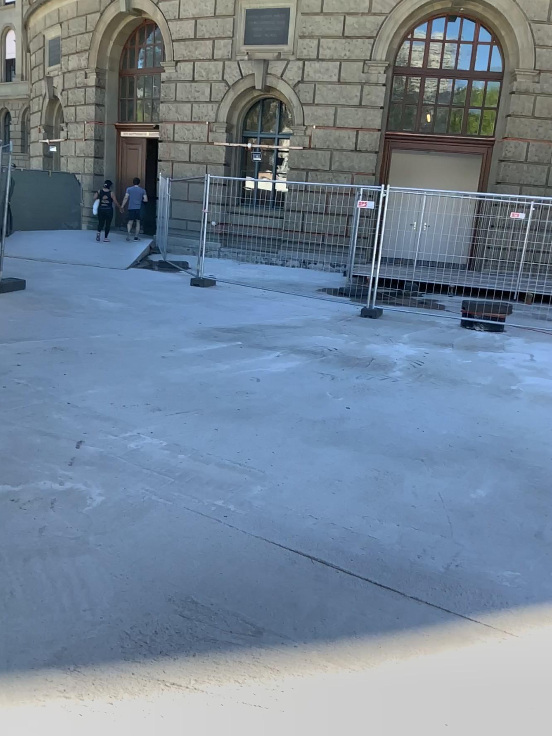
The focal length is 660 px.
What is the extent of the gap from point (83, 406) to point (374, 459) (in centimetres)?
192

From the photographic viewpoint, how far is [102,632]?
2.13 meters

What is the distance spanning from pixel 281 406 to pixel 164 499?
1800 mm

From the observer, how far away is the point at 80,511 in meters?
2.92

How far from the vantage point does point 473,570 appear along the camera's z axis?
9.03 ft

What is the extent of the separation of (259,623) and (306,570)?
399 mm

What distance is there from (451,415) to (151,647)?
133 inches

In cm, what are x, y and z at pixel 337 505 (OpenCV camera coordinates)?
(30, 67, 324)

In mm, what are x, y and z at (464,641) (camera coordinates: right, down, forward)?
(642, 934, 2285)

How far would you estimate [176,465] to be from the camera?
11.7 ft

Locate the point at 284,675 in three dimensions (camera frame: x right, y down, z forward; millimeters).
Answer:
(26, 934, 2033)

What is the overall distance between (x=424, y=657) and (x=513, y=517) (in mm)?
1342

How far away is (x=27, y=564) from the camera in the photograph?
2477 millimetres

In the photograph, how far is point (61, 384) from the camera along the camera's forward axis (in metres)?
4.77

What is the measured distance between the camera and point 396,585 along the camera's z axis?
8.44ft

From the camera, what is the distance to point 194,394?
4.90m

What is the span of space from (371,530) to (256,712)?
1.26m

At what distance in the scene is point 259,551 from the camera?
2.72m
